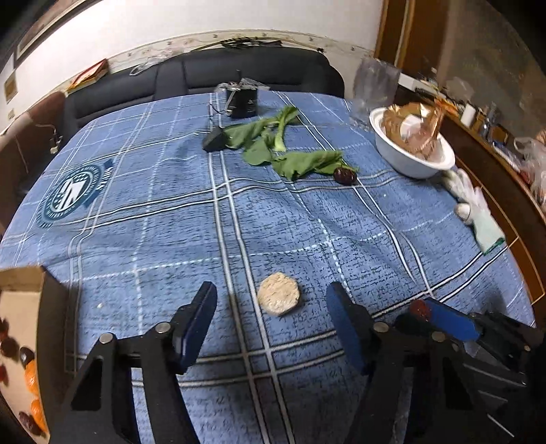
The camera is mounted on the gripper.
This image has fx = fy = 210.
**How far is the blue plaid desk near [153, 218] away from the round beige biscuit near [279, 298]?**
13.7 cm

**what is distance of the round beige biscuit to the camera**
12.5 cm

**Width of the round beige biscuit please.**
2.8 cm

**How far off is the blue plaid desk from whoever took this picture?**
17.6 cm

